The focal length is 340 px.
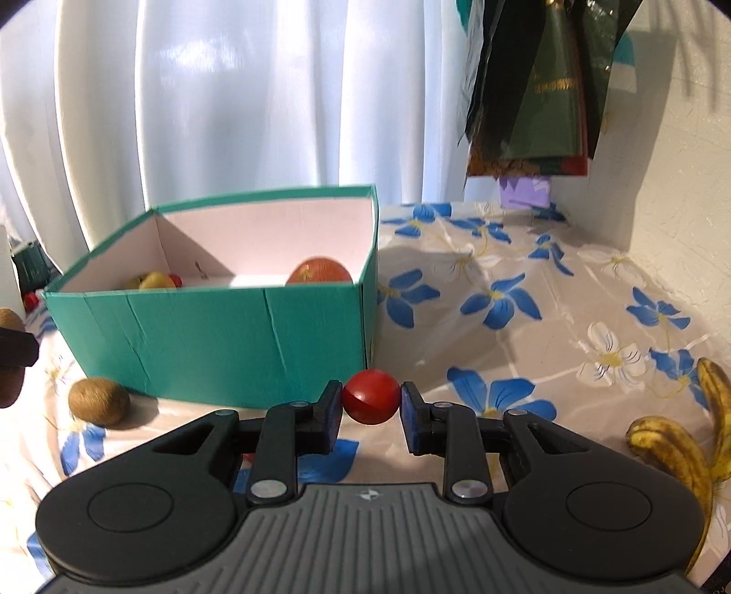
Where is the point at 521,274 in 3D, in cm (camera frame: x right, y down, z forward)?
(17.4, -3.7, 36.1)

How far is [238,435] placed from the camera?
83 millimetres

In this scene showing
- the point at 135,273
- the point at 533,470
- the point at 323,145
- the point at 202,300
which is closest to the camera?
the point at 533,470

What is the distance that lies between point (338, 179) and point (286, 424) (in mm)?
543

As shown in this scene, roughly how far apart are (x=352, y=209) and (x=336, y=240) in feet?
0.134

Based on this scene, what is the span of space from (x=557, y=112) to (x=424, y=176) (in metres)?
0.311

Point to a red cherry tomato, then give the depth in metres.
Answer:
(371, 402), 0.123 metres

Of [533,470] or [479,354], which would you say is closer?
[533,470]

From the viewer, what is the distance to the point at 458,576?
0.117ft

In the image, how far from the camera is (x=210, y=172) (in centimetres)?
48.1

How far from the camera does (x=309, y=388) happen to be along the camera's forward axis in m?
0.220

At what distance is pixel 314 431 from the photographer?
0.284 ft

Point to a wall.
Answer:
(676, 137)

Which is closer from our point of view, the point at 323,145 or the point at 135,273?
the point at 135,273

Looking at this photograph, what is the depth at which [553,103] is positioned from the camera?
0.274 meters

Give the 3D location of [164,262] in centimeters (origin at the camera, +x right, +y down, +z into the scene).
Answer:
(-26.9, -6.0, 38.7)

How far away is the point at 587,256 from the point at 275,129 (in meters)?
0.523

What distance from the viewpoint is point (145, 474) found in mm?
51

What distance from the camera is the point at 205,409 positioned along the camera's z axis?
23.6cm
